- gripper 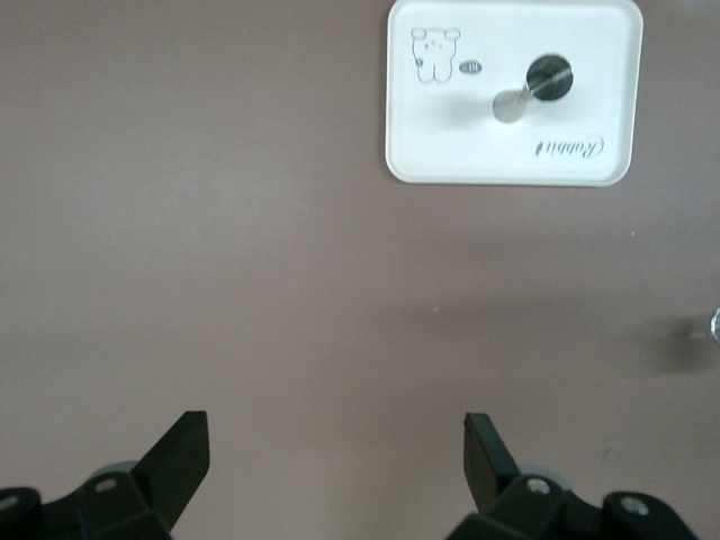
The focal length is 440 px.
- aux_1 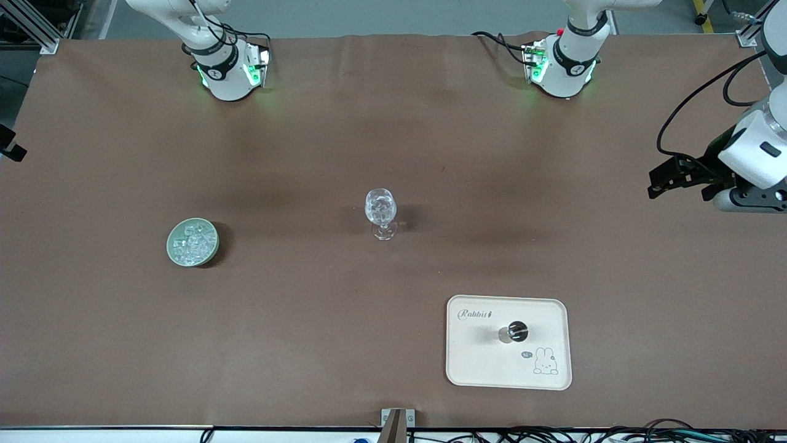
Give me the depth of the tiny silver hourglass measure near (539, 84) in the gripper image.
Around 42 cm
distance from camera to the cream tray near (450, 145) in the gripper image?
Around 54 cm
